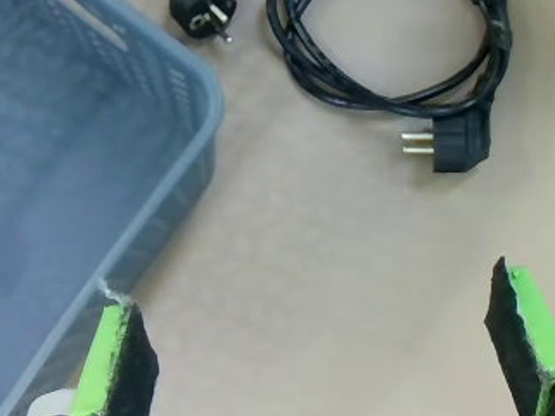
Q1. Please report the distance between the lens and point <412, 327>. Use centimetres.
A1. 36.7 cm

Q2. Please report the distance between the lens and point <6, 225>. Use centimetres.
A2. 36.8 cm

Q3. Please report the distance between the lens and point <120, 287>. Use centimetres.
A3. 30.7 cm

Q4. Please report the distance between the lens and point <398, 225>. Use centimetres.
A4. 37.4 cm

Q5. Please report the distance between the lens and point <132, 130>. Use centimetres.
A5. 37.5 cm

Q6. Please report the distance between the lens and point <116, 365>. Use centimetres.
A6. 11.9 cm

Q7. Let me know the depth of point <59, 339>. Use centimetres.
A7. 24.3 cm

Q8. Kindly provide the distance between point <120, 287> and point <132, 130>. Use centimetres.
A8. 11.1 cm

